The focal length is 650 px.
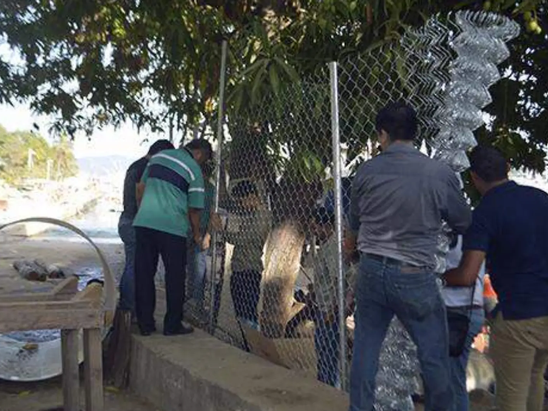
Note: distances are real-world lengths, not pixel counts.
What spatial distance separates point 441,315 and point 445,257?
43 cm

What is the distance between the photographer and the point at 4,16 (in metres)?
7.14

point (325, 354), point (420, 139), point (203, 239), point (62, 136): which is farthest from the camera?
point (62, 136)

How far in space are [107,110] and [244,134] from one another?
172 inches

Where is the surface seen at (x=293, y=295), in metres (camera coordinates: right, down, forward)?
(0.15, 0.68, 4.84)

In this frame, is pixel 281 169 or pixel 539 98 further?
pixel 539 98

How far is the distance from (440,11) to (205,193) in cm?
230

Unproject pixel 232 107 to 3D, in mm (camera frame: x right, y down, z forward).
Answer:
(-297, -708, 4689)

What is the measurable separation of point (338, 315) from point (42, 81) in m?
5.89

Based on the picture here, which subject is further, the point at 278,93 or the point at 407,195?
the point at 278,93

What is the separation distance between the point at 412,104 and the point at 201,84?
3.25m

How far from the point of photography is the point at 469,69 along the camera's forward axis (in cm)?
312

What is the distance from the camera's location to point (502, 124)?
5.85 metres

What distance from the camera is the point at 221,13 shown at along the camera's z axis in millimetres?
5912

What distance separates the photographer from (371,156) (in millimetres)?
3809

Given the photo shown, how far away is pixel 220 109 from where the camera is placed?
4.88 metres

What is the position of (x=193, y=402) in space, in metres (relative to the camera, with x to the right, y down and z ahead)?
(-0.48, 1.19, 3.91)

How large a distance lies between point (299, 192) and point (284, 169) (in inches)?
7.4

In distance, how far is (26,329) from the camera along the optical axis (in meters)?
3.28

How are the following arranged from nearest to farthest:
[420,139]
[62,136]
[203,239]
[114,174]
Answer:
[420,139], [203,239], [62,136], [114,174]

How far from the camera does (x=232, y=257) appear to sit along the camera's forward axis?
5.17 meters

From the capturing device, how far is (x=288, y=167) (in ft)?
14.3

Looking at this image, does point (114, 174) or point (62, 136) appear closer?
point (62, 136)
